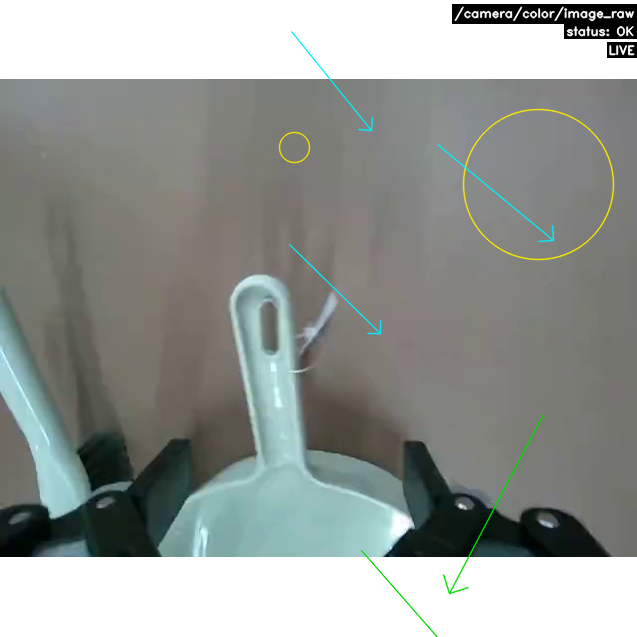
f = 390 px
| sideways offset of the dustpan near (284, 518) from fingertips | Left 0.019 m |
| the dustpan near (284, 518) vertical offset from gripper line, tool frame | Down 0.104 m |
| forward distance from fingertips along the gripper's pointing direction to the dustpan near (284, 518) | 0.107 m |
